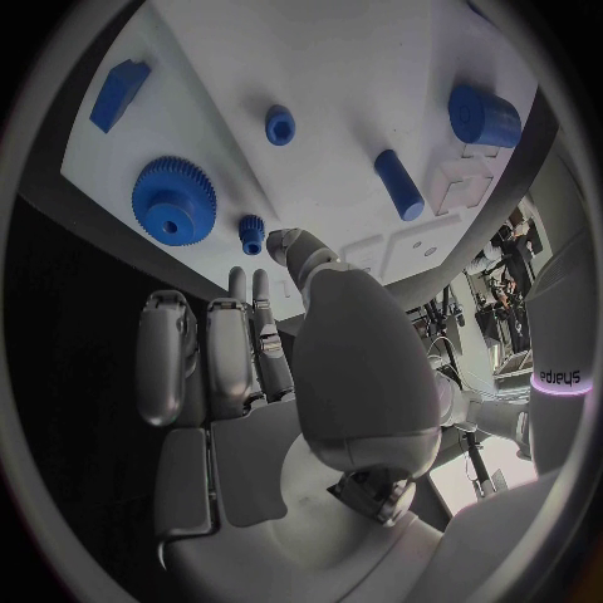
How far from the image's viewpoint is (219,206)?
110mm

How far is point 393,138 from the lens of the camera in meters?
0.075

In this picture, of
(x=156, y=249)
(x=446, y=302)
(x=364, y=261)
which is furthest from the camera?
(x=446, y=302)

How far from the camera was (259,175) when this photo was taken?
87 millimetres

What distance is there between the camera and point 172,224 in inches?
3.67

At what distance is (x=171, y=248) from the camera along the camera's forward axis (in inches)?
5.00

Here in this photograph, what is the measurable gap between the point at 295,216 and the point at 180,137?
9.0cm

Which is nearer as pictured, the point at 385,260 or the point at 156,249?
the point at 156,249

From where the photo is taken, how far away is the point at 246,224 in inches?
4.88

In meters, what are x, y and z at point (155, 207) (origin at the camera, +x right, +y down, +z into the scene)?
(-0.084, -0.044, 0.074)

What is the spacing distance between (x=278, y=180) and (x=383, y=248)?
0.160 metres

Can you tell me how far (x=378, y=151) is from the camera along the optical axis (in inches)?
3.24

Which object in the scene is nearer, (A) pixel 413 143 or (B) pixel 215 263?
(A) pixel 413 143

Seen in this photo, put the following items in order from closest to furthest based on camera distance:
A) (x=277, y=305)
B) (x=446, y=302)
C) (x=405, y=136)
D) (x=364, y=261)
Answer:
(x=405, y=136) < (x=364, y=261) < (x=277, y=305) < (x=446, y=302)

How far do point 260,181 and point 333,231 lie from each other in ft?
0.277

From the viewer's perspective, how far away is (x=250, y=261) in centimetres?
17.5

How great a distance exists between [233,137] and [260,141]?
0.019 m

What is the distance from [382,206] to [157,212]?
17.6 centimetres

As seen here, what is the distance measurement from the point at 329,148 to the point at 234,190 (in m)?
0.066

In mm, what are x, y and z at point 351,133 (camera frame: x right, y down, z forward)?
(30, -73, 73)

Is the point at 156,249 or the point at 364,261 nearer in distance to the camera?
the point at 156,249

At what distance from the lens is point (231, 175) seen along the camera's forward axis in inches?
3.67

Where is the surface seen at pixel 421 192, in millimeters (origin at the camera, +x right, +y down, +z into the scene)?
(121, -84, 125)
